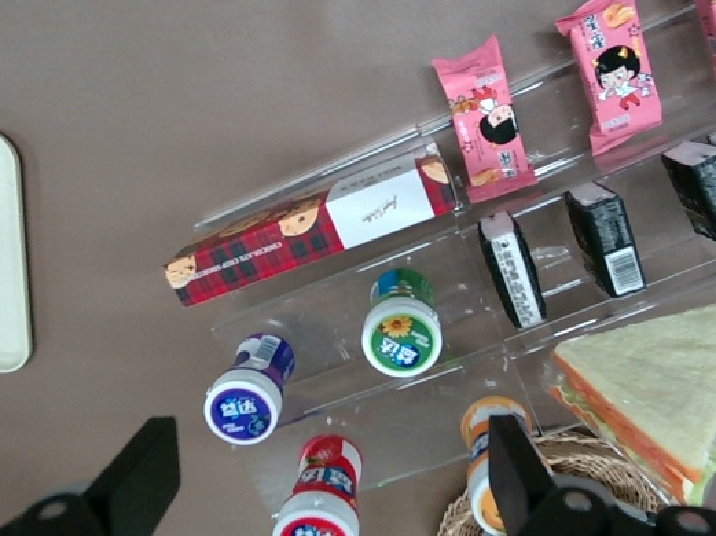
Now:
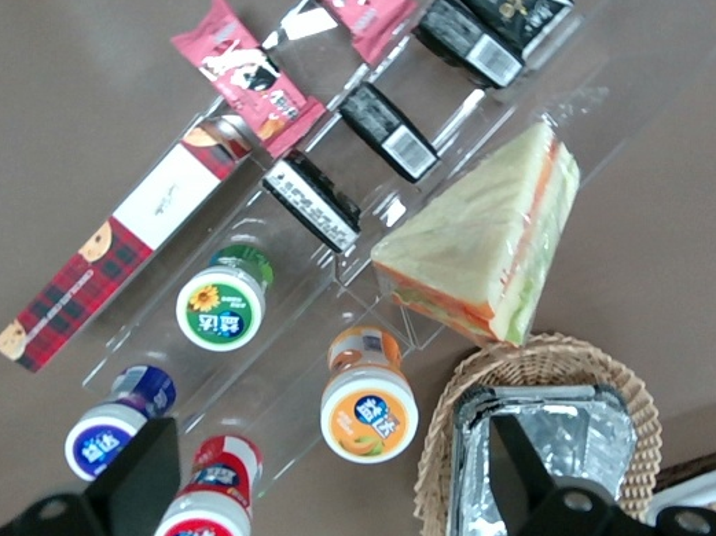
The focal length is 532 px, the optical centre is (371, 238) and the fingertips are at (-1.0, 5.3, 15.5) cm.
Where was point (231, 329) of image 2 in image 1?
[405, 360]
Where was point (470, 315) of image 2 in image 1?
[662, 465]
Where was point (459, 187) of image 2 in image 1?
[662, 326]
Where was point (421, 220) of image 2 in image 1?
[616, 340]
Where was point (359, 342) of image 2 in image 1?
[504, 416]
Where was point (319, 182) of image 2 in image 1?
[531, 260]
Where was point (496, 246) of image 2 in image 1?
[709, 415]
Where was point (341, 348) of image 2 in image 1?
[487, 414]
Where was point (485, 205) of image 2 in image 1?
[695, 362]
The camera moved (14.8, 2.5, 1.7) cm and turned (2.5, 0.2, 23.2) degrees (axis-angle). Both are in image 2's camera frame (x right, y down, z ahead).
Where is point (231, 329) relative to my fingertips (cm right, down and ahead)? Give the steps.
In image 1: (405, 360)
Lens distortion: small
Without the rotation = (405, 360) rotated by (-2.5, -0.2, -23.2) degrees = (454, 361)
Shift in x = 454 − 231 = 223 px
Pixels from centre = 454 − 371 = 83 px
Depth = (focal length × move right − pixels from centre × move ahead) ÷ shift = (532 × 14.8 − 83 × 1.7) ÷ 223 = (7873.6 − 141.1) ÷ 223 = 7732.5 ÷ 223 = 34.7 cm
Right of the camera = (x − centre x) × depth ÷ focal length = (231 − 371) × 34.7 ÷ 532 = -9.1 cm
Down from the camera = (y − centre y) × depth ÷ focal length = (329 − 238) × 34.7 ÷ 532 = 5.9 cm
From the fingertips = (right, down, depth) − fingertips = (-9.1, 5.9, 34.7) − (-1.0, 5.3, 15.5) = (-8.1, 0.6, 19.2) cm
Between the fingers? no
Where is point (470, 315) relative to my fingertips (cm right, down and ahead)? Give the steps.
In image 1: (662, 465)
Lens distortion: small
Without the rotation = (662, 465) rotated by (-2.5, -0.2, -23.2) degrees = (735, 356)
Shift in x = 735 − 470 = 265 px
Pixels from centre = 735 − 371 = 364 px
Depth = (focal length × move right − pixels from centre × move ahead) ÷ shift = (532 × 14.8 − 364 × 1.7) ÷ 265 = (7873.6 − 618.8) ÷ 265 = 7254.8 ÷ 265 = 27.4 cm
Right of the camera = (x − centre x) × depth ÷ focal length = (470 − 371) × 27.4 ÷ 532 = 5.1 cm
Down from the camera = (y − centre y) × depth ÷ focal length = (315 − 238) × 27.4 ÷ 532 = 4.0 cm
From the fingertips = (right, down, depth) − fingertips = (5.1, 4.0, 27.4) − (-1.0, 5.3, 15.5) = (6.1, -1.3, 11.9) cm
Between the fingers? no
